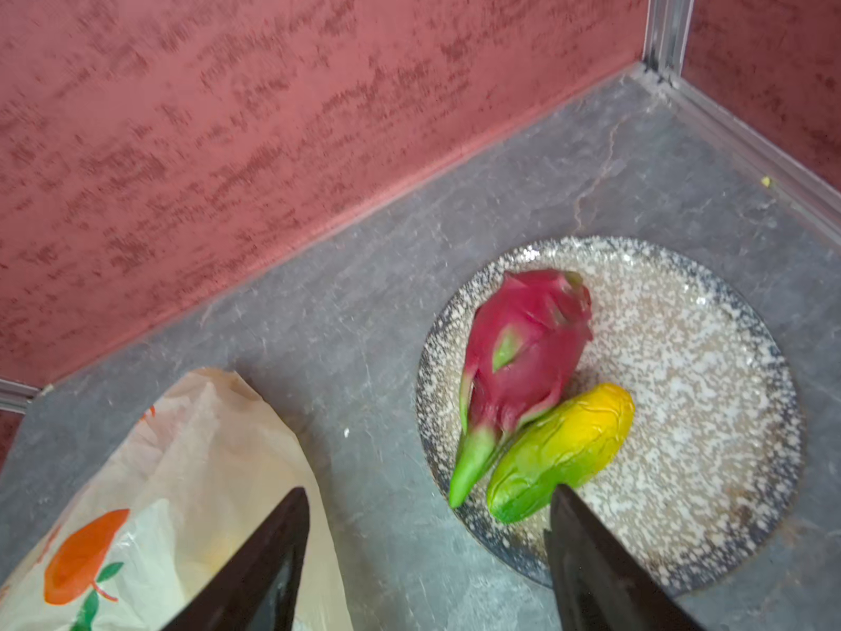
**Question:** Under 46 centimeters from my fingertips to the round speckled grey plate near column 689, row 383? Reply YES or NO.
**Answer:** YES

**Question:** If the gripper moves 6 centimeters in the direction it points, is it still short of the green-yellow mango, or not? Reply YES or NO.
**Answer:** YES

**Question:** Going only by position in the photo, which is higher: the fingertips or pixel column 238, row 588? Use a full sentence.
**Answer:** In the photo, the fingertips appear higher than pixel column 238, row 588.

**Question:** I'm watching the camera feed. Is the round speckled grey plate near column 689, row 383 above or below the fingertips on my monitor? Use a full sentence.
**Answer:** In the camera image, the round speckled grey plate near column 689, row 383 is above the fingertips.

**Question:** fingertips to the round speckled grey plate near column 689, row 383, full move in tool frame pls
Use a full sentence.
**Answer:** In the end effector's own frame, reaching the round speckled grey plate near column 689, row 383 takes a move of 20.0 centimeters to the right, 7.9 centimeters down and 15.6 centimeters forward.

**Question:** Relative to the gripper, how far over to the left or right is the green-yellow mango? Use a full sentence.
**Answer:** The side offset from the fingertips to the green-yellow mango works out to 9.1 centimeters to the right.

